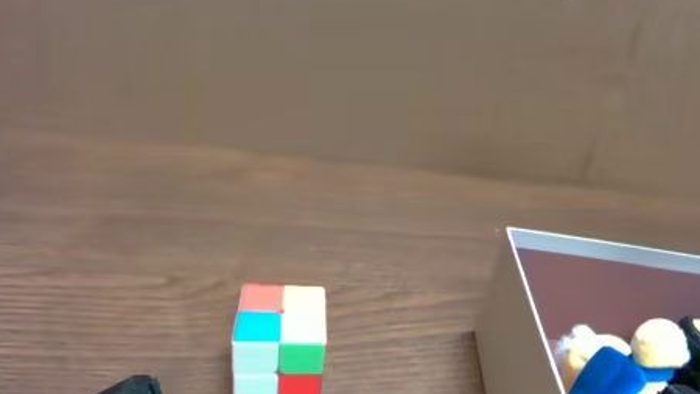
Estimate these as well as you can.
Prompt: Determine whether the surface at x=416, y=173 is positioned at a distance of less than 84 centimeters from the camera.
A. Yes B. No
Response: A. Yes

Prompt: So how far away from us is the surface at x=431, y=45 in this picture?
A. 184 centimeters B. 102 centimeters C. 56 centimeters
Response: C. 56 centimeters

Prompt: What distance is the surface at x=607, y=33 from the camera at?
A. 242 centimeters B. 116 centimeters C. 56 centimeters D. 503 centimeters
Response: C. 56 centimeters

